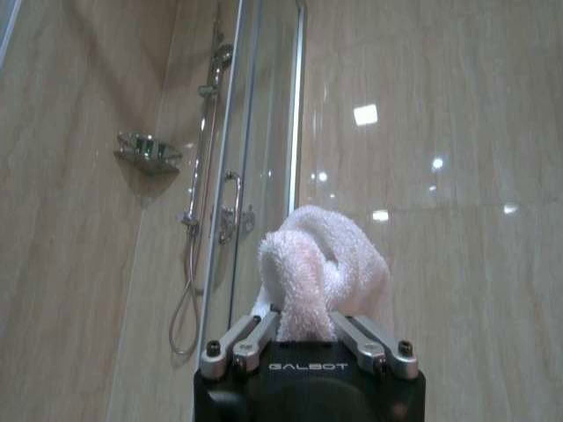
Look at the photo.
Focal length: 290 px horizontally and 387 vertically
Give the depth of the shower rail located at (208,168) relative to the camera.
~57 inches
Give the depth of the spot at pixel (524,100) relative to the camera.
~40 inches
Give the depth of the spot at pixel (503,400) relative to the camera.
~33 inches
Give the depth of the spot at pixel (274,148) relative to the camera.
~43 inches
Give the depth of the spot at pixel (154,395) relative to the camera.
~49 inches
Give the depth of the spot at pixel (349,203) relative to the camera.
~46 inches
